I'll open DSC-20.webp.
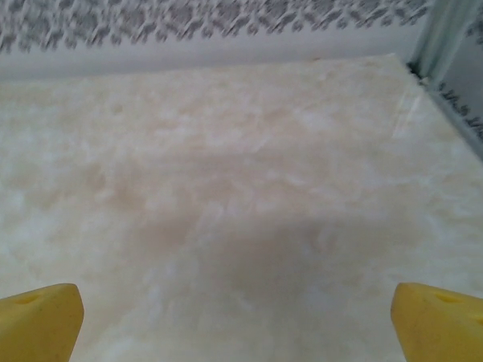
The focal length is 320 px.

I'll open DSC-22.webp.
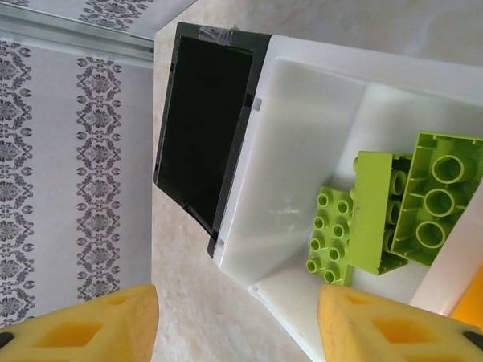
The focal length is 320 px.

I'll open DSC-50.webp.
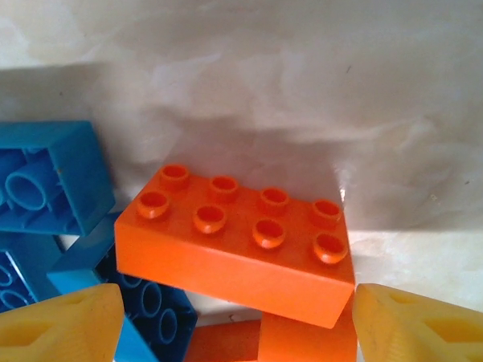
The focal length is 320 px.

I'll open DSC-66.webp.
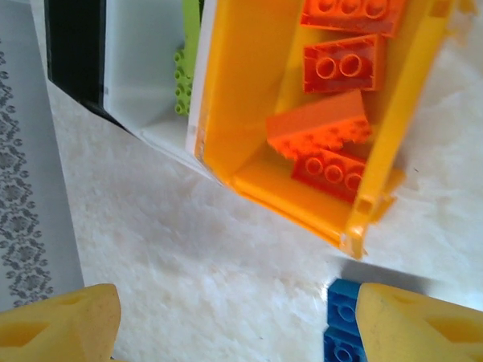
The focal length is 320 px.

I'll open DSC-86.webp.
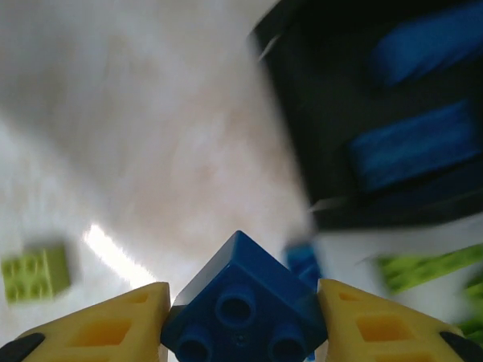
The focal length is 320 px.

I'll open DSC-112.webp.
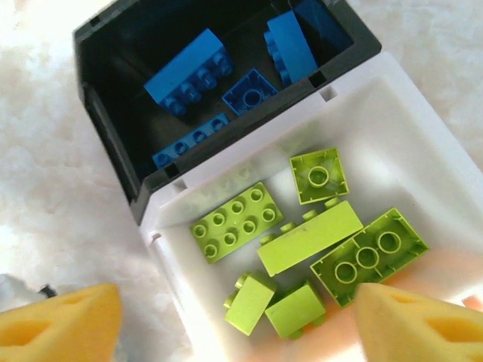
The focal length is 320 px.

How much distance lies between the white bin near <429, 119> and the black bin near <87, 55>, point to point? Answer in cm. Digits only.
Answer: 20.8
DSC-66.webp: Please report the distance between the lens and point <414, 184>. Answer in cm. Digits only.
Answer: 21.0
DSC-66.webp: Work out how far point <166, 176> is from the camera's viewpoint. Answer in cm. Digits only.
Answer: 37.7
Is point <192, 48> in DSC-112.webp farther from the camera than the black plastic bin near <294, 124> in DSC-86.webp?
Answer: yes
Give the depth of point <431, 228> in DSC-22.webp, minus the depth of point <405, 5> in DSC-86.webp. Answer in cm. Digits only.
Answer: -3.4
